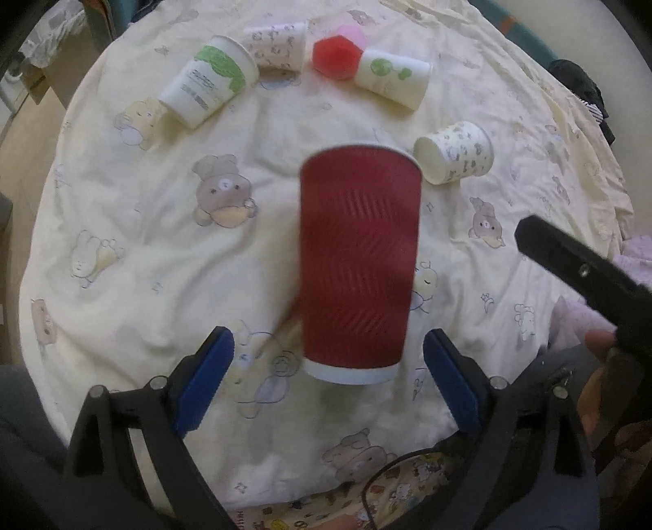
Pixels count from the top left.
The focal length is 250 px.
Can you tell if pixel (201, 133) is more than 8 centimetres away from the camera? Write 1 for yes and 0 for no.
1
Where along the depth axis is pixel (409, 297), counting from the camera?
15 centimetres
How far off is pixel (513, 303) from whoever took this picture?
22 centimetres
